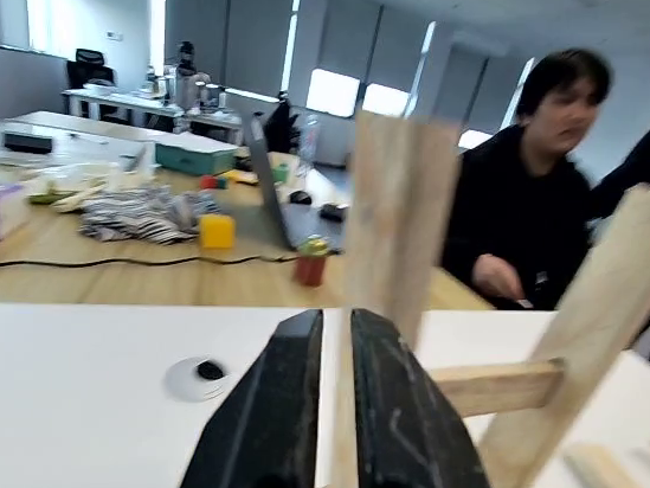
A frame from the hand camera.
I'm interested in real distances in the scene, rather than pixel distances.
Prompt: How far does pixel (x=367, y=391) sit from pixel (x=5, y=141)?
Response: Roughly 1.100 m.

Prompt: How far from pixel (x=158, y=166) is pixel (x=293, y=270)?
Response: Roughly 0.653 m.

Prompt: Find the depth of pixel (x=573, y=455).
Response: Roughly 0.297 m.

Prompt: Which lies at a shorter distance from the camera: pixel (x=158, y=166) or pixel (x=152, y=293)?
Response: Pixel (x=152, y=293).

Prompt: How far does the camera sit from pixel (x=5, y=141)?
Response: Roughly 0.844 m.

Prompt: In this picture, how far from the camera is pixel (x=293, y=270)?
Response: Roughly 0.573 m.

